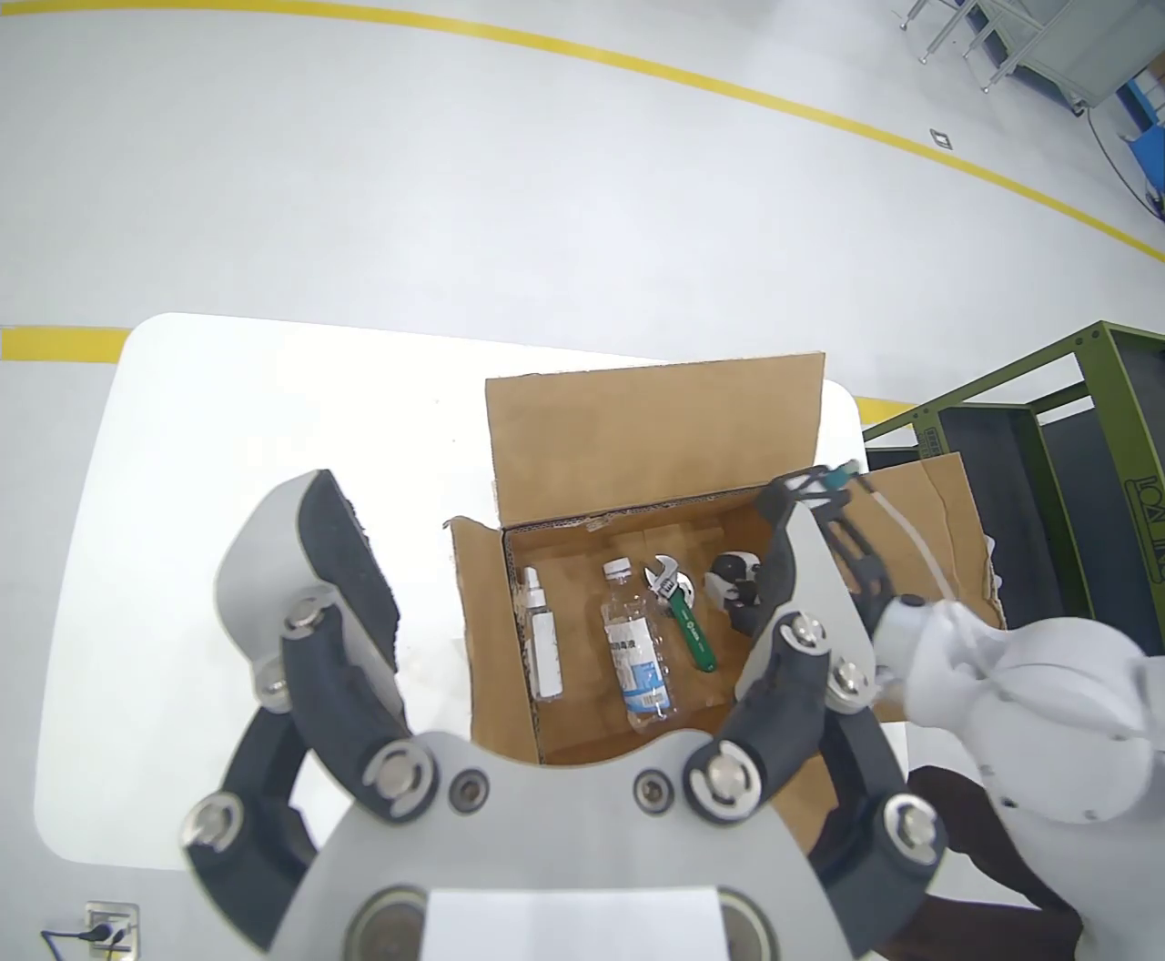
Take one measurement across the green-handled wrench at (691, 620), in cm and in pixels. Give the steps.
Physical size ≈ 12.2 cm
Edges: (662, 570), (716, 663)
Size in pixels = √((716 - 662)² + (663 - 570)²) = 108 px
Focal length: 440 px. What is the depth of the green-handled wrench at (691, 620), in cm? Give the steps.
Depth = focal length · physical size / size in pixels = 440 · 12.2 / 108 = 49.7 cm
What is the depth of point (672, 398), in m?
0.352
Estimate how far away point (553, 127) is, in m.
1.515
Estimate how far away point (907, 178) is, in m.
1.917
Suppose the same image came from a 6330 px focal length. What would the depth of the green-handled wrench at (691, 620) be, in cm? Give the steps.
Depth = focal length · physical size / size in pixels = 6330 · 12.2 / 108 = 715.1 cm
